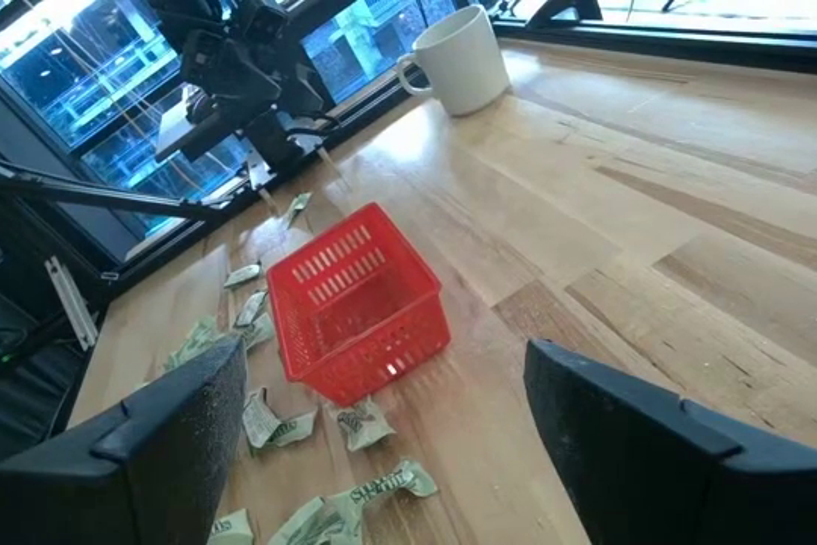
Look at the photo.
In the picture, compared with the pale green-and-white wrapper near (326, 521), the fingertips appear higher.
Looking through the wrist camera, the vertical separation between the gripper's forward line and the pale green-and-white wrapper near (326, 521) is 17.9 cm down.
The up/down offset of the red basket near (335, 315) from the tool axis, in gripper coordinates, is 12.6 cm down.
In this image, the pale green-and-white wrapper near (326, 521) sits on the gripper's left.
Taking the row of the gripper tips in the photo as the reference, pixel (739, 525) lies below it.
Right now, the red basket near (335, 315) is 31.6 cm from the gripper tips.
